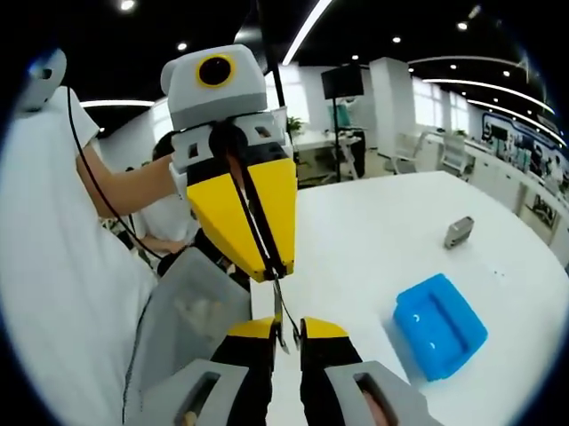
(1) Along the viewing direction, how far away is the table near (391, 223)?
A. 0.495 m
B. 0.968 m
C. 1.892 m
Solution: A
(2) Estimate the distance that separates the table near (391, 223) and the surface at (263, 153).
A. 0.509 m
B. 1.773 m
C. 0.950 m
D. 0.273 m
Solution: A
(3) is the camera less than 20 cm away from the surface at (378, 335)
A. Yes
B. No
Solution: B
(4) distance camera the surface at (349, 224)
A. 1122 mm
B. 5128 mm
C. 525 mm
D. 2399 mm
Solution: C
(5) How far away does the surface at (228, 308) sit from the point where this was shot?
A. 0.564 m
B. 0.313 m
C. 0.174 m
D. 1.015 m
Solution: B
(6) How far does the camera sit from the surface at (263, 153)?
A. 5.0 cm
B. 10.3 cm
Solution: B
